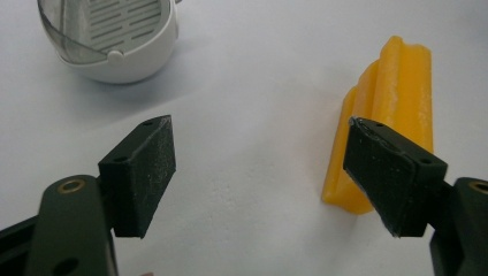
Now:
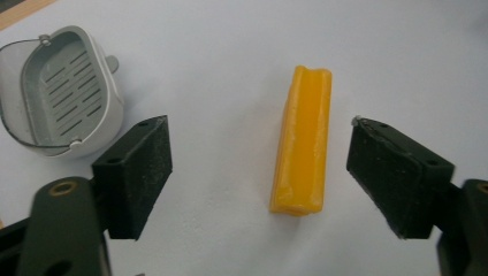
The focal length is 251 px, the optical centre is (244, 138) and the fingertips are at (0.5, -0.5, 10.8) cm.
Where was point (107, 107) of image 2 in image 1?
[165, 26]
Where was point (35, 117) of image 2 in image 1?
[68, 26]
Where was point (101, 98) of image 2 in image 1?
[158, 21]
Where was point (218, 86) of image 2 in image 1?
[274, 61]
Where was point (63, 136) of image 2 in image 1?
[97, 52]
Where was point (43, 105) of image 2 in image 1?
[79, 20]
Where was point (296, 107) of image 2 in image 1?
[395, 78]
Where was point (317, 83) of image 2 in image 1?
[415, 57]
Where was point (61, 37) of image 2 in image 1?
out of view
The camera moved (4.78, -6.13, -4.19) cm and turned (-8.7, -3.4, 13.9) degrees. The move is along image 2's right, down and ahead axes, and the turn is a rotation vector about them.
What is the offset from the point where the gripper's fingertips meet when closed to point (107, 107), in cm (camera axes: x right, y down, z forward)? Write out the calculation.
In image 1: (165, 26)
Lens distortion: small
Without the rotation = (165, 26) rotated by (8.7, 3.4, -13.9) degrees = (145, 3)
Shift in y = 3 - 107 = -104 px
Pixels from centre = 3 - 138 = -135 px
Depth = (focal length * move down - pixels from centre * move ahead) / shift = (251 * (-6.13) - (-135) * (-4.19)) / (-104) = (-1538.63 - 565.65) / (-104) = -2104.28 / (-104) = 20.2 cm
Right of the camera = (x - centre x) * depth / focal length = (107 - 244) * 20.2 / 251 = -11.0 cm
Down from the camera = (y - centre y) * depth / focal length = (107 - 138) * 20.2 / 251 = -2.5 cm
Offset = (right, down, depth) - fingertips = (-11.0, -2.5, 20.2) - (0.5, -0.5, 10.8) = (-11.5, -2.0, 9.4) cm
Would the fingertips close on that exact spot? no
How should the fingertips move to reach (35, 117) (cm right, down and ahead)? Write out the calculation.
In image 1: (68, 26)
Lens distortion: small
Without the rotation = (68, 26) rotated by (8.7, 3.4, -13.9) degrees = (52, 30)
Shift in y = 30 - 117 = -87 px
Pixels from centre = 30 - 138 = -108 px
Depth = (focal length * move down - pixels from centre * move ahead) / shift = (251 * (-6.13) - (-108) * (-4.19)) / (-87) = (-1538.63 - 452.52) / (-87) = -1991.15 / (-87) = 22.9 cm
Right of the camera ≈ -19.3 cm
Down from the camera ≈ -1.9 cm
Offset = (right, down, depth) - fingertips = (-19.3, -1.9, 22.9) - (0.5, -0.5, 10.8) = (-19.8, -1.4, 12.1) cm
Would the fingertips close on that exact spot? no
